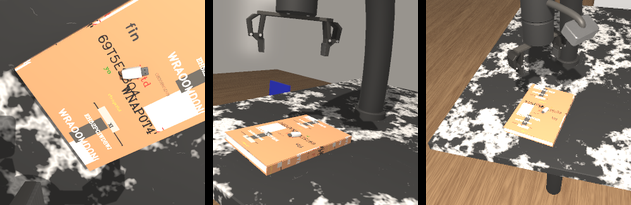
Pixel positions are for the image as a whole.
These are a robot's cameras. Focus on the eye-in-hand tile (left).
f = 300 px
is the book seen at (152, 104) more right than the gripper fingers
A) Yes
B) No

A)

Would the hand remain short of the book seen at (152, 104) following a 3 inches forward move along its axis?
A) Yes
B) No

A)

